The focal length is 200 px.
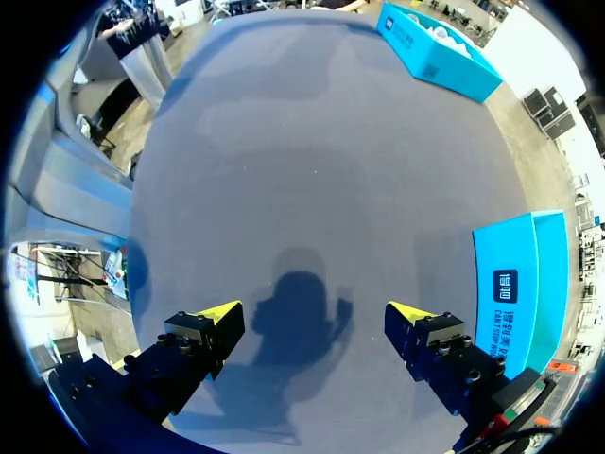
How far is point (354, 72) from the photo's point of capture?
336mm

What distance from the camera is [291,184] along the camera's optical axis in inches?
11.00

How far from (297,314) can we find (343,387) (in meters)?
0.143

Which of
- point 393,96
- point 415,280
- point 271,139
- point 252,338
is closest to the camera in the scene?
point 252,338

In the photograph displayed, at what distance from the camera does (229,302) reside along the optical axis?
24.7cm

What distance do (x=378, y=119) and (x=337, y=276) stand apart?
287mm

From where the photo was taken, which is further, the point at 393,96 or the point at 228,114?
the point at 393,96

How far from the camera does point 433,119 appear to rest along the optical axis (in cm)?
32.8

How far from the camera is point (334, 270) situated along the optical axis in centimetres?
26.3

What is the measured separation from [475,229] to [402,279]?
0.194m

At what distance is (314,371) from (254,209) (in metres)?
0.249

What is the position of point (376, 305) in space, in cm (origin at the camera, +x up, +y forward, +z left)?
(-10.2, 25.9, -8.6)

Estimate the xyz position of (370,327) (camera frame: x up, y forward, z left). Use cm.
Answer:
(-13.5, 25.3, -7.7)

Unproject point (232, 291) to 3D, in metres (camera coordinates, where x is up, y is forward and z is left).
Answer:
(-0.081, 0.249, 0.115)

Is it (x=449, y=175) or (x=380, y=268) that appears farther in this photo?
(x=449, y=175)

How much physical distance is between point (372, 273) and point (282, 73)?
432 mm

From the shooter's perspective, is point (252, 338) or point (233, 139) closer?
point (252, 338)

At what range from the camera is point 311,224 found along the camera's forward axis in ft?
0.892

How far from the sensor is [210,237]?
259 mm

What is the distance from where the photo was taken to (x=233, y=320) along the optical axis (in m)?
0.090

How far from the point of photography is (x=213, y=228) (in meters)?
0.261

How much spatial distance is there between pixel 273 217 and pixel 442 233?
0.271 metres

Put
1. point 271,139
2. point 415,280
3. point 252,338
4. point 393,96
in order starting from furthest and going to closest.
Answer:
point 393,96 > point 271,139 > point 415,280 > point 252,338
